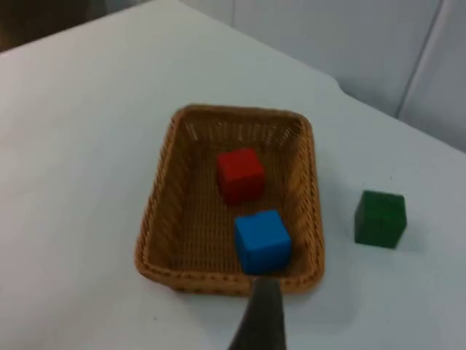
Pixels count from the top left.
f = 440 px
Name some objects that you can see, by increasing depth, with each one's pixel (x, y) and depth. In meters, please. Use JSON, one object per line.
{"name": "blue cube", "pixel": [263, 245], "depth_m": 0.467}
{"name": "green cube", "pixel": [380, 218], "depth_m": 0.517}
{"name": "brown wicker basket", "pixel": [186, 242], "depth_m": 0.532}
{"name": "red cube", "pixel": [240, 173], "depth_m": 0.543}

